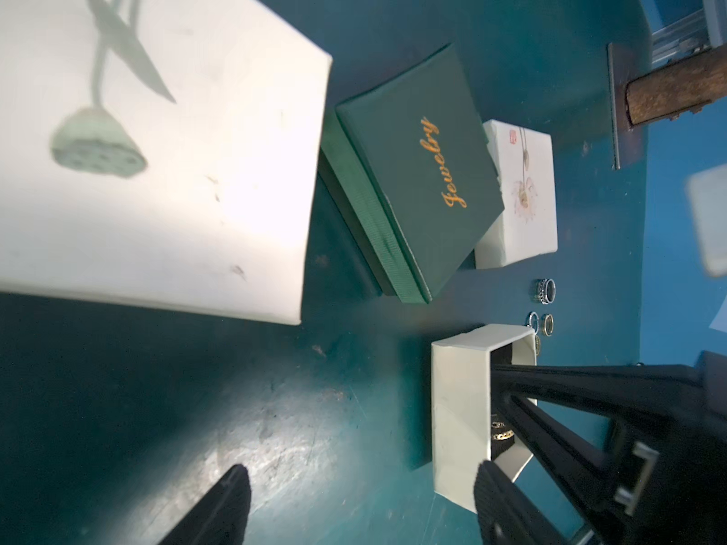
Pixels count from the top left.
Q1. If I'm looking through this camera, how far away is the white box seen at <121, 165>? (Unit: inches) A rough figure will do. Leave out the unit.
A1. 3

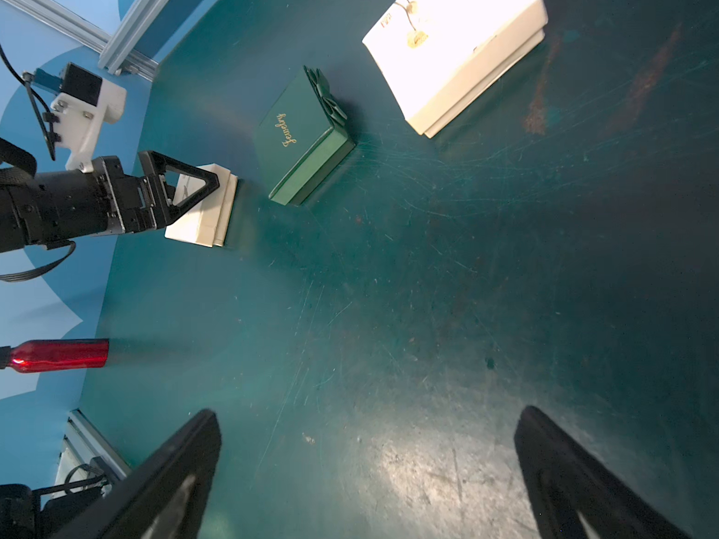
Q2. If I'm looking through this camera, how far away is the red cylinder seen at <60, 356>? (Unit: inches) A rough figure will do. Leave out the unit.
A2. 20

